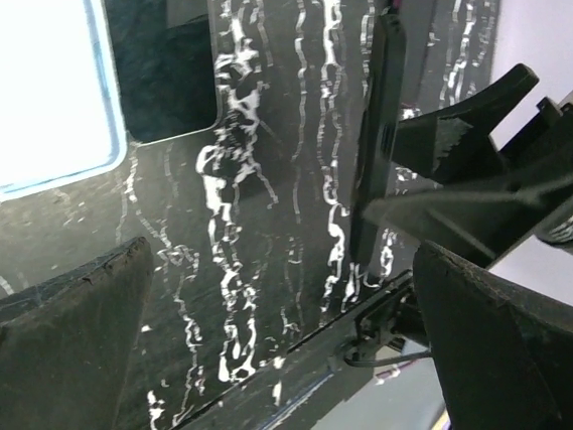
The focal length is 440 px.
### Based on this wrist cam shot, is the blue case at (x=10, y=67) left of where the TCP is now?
yes

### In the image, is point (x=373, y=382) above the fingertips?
no

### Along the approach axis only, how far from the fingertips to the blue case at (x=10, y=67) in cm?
9.4cm

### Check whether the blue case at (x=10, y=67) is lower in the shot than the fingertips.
no

